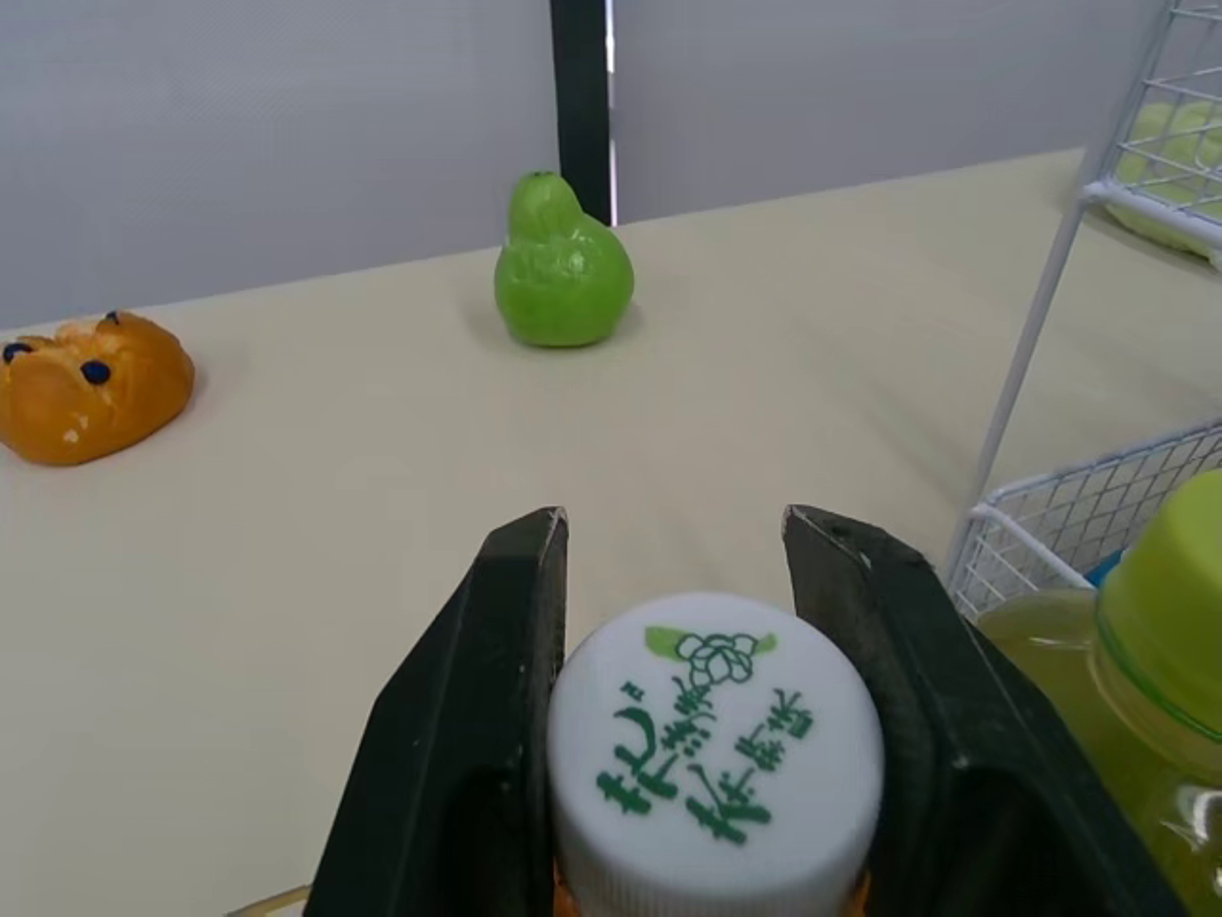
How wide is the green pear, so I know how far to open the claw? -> 6.9 cm
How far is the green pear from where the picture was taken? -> 38.2 cm
